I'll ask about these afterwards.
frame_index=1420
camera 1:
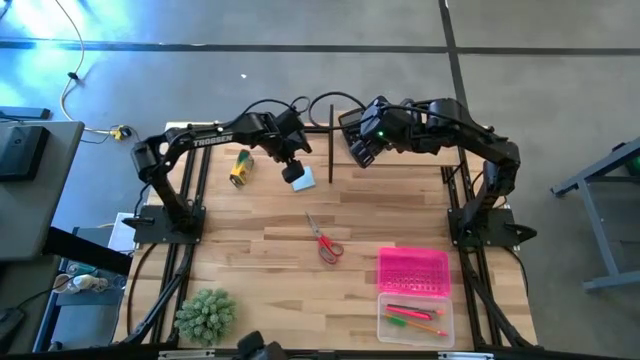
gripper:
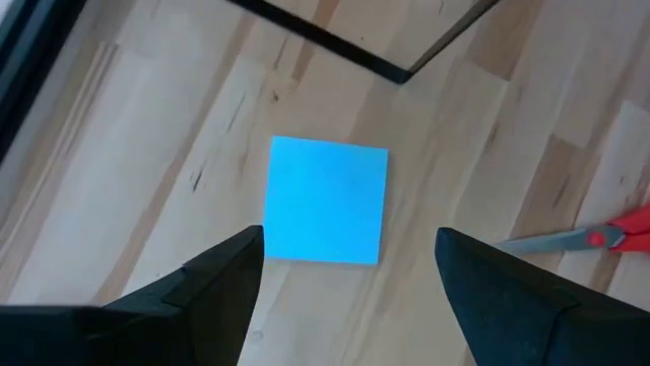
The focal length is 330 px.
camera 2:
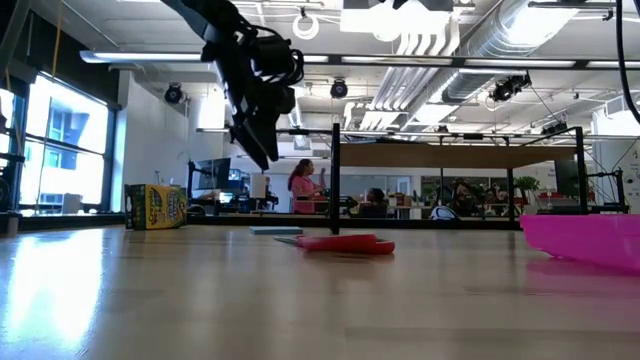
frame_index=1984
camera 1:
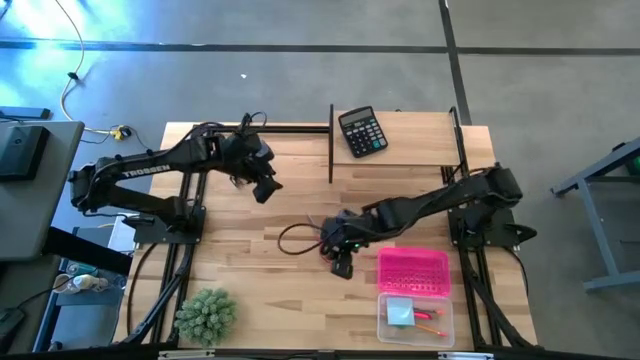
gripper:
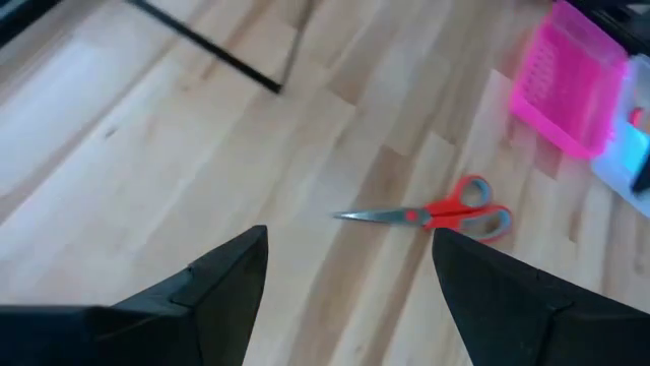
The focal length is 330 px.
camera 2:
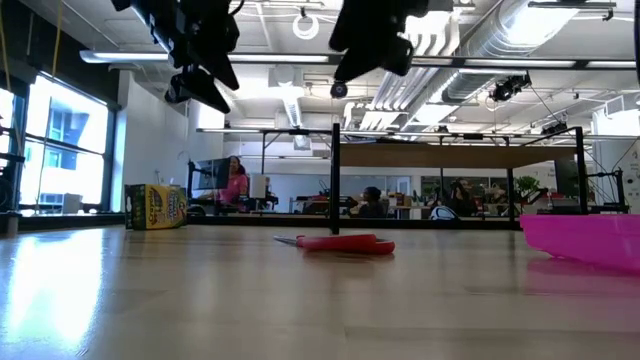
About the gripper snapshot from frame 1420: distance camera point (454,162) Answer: 23.3 cm
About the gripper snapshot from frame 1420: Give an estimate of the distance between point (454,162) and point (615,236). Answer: 13.4 cm
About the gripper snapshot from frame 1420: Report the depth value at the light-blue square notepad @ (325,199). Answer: 21.8 cm
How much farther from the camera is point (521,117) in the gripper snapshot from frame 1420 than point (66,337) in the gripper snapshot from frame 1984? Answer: 20.6 cm
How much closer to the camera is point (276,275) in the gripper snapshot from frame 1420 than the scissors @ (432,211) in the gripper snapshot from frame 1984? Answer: 12.4 cm
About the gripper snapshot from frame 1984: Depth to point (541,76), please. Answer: 45.7 cm
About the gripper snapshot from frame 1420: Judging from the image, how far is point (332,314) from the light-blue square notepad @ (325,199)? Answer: 7.7 cm
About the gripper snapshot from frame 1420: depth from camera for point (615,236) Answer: 23.9 cm
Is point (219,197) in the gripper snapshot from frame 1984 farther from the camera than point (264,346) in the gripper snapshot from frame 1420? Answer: yes
